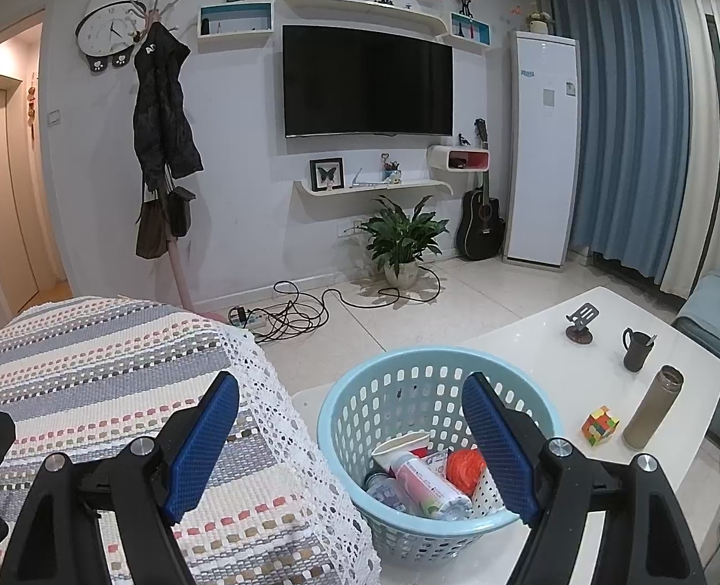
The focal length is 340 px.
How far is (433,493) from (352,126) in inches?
70.35

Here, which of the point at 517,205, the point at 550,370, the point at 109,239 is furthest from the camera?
the point at 517,205

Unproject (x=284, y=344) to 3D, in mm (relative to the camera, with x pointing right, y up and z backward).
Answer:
(-356, -244, -1554)

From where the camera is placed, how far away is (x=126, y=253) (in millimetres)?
1485

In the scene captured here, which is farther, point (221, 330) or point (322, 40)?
point (322, 40)

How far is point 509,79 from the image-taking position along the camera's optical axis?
2077mm

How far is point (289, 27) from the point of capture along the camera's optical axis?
1.309 m

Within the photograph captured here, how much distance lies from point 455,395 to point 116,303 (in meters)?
0.506

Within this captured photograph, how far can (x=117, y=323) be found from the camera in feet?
1.167

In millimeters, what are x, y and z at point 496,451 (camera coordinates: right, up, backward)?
(38, -44, -81)

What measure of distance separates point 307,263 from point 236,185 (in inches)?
24.83

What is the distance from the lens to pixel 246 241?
177.3cm

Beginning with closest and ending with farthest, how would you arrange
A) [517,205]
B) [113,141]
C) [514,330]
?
[514,330] < [113,141] < [517,205]

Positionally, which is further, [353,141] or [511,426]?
[353,141]

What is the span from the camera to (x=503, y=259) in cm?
241.9

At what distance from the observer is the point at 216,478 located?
19.8 cm

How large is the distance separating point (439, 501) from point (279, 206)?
67.17 inches

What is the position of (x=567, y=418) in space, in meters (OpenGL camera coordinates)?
(0.452, -0.272, -0.597)

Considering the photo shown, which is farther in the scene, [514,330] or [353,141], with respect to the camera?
[353,141]

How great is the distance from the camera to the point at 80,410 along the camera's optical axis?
0.226 metres

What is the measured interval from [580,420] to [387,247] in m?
1.411

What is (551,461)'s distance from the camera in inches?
2.46

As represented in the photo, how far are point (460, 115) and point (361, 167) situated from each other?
2.771ft
